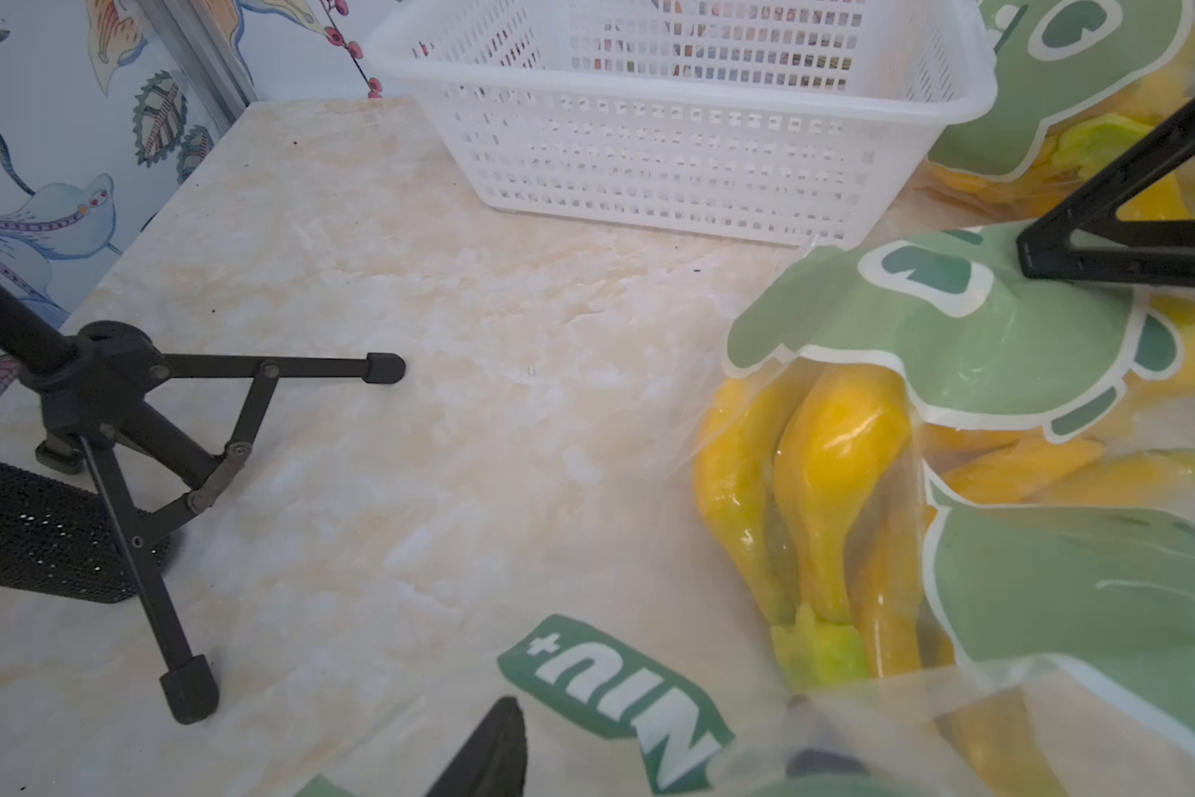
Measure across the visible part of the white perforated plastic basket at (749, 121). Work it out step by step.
Real size ≈ 28.4 cm
Opposite edges: (433, 123), (951, 123)
Size in the image = 951 − 433 = 518 px
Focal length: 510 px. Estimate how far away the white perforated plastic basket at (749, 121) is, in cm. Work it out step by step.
Distance from the camera = focal length × real size / size in the image = 510 × 28.4 / 518 = 28.0 cm
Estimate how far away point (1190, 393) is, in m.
0.16
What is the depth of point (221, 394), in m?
0.29
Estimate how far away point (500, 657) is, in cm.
21.1
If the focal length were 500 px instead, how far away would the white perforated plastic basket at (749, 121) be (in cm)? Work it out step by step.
Distance from the camera = focal length × real size / size in the image = 500 × 28.4 / 518 = 27.4 cm
